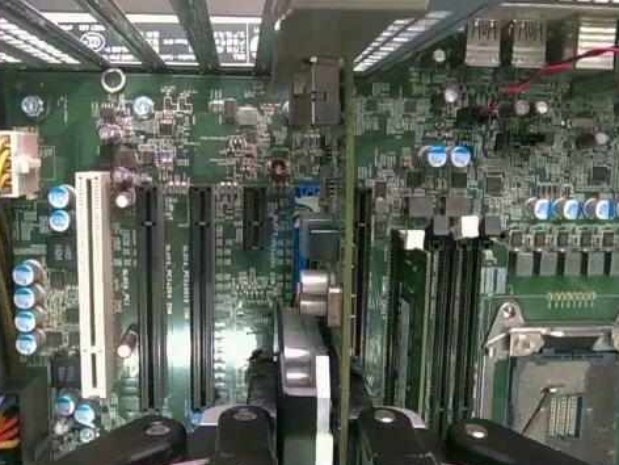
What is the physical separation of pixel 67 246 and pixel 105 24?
96 mm

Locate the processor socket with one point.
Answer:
[561,388]

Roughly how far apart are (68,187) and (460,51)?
157 mm

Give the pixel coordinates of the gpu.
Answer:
(321, 287)

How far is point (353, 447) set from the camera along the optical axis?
117mm

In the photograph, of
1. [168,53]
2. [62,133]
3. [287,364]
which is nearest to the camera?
[287,364]

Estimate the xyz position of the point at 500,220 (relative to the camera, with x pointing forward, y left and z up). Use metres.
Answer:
(0.201, -0.072, 0.005)

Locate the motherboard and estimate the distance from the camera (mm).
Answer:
(239, 129), 200 mm

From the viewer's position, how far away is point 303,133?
0.666 feet

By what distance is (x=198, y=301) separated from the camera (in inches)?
7.97

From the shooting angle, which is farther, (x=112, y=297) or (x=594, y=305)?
(x=594, y=305)

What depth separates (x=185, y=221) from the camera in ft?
0.660

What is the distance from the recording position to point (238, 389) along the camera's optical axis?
0.701 ft

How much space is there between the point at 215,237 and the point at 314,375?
0.309 ft

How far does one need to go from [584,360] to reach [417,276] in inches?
3.78

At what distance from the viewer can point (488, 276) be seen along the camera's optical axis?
0.222 m

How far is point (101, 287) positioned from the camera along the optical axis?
0.190 meters

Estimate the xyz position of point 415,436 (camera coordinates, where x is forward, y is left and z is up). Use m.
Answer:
(0.101, -0.020, -0.039)

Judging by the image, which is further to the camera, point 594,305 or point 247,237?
point 594,305

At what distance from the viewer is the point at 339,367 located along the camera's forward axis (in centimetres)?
12.8
